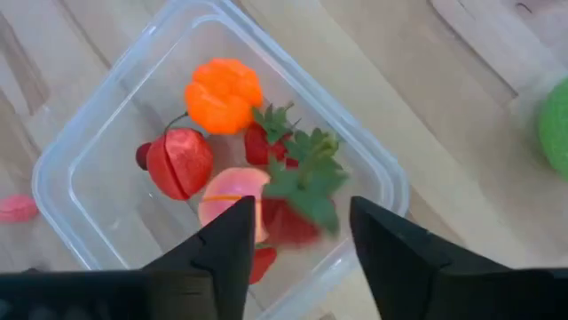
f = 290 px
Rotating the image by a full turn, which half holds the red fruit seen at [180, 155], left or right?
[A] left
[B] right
[A]
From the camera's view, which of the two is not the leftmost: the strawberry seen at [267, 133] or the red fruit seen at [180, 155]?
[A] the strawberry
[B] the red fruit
[A]
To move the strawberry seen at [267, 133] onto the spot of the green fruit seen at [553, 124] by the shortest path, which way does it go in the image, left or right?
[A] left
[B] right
[B]
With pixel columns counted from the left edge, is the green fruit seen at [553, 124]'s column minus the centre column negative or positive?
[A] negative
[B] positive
[B]
